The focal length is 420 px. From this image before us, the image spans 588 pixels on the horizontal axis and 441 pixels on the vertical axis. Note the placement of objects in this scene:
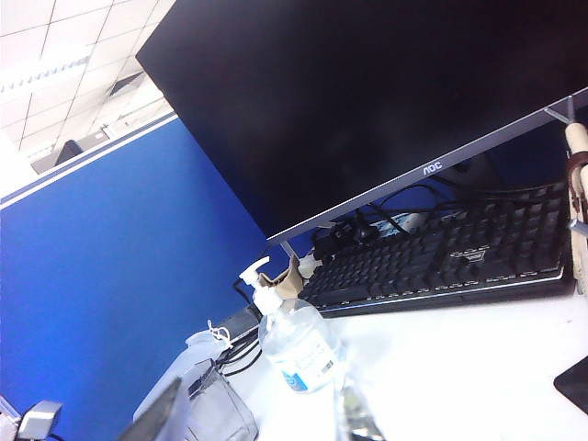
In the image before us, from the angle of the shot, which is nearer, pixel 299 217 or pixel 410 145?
pixel 410 145

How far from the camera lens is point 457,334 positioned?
0.440m

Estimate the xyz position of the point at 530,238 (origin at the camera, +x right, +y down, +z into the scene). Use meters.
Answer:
(0.234, 0.019, 0.424)

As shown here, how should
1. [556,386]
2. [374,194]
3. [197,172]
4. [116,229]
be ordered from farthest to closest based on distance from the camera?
[197,172]
[116,229]
[374,194]
[556,386]

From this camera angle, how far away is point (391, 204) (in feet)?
2.462

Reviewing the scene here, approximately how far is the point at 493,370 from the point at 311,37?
0.394 meters

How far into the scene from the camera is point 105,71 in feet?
13.005

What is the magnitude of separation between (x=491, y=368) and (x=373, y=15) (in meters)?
0.368

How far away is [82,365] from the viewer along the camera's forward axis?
2.235ft

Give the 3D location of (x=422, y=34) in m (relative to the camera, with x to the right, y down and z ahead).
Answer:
(0.127, -0.191, 0.434)

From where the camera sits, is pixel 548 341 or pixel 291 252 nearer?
pixel 548 341

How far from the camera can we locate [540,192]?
0.468 metres

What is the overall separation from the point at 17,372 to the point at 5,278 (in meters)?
0.141

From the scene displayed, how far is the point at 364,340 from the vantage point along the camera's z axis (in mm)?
542

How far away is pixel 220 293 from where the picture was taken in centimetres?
88.4

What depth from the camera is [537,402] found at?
319mm

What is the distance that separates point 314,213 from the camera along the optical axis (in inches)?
24.61

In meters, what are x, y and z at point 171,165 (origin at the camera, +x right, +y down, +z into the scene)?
(-0.270, -0.113, 0.883)

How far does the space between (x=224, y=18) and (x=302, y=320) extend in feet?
1.244

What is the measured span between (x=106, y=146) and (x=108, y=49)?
336.2 cm

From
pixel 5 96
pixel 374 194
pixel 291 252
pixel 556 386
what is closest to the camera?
pixel 556 386

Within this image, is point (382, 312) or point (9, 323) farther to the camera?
point (9, 323)

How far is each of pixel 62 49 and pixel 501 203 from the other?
363.6 cm
